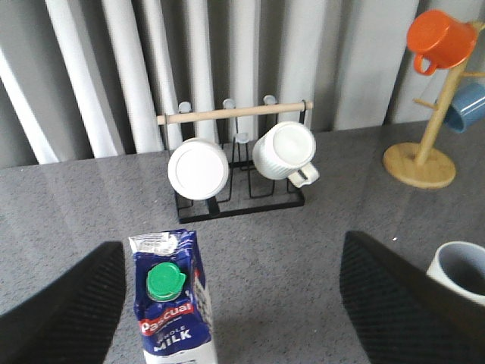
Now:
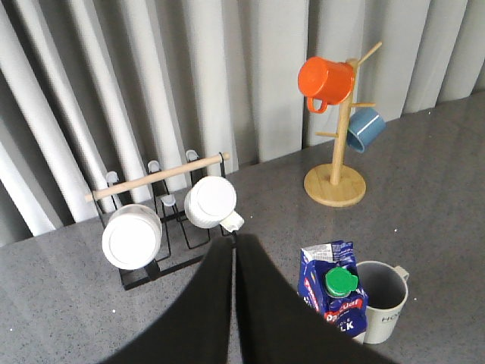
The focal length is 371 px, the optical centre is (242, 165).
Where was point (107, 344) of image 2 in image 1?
hidden
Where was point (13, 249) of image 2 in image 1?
[74, 166]
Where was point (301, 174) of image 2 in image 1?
[380, 149]
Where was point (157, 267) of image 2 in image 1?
[216, 207]
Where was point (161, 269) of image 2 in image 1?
[220, 210]
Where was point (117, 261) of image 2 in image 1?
[181, 186]
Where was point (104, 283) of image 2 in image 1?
[159, 213]
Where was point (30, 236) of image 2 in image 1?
[92, 157]
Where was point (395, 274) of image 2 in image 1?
out of view
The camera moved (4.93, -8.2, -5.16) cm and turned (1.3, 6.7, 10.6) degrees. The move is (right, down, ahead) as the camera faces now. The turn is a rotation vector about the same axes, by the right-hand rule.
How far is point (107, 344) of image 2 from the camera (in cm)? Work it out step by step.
In image 1: hidden, so can't triangulate
Depth by eye ≈ 58.5 cm
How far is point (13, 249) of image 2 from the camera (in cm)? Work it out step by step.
In image 1: (74, 166)
Lens distortion: small
Without the rotation = (74, 166) rotated by (-1.3, -6.7, -10.6) degrees = (23, 212)
Parallax in y = 212 − 249 = -37 px
Pixels from centre = 212 − 165 = 47 px
Depth = (focal length × move down − pixels from centre × move ahead) ÷ parallax = (371 × (-8.2) − 47 × (-5.16)) ÷ (-37) = (-3042.2 − (-242.52)) ÷ (-37) = -2799.68 ÷ (-37) = 75.7 cm
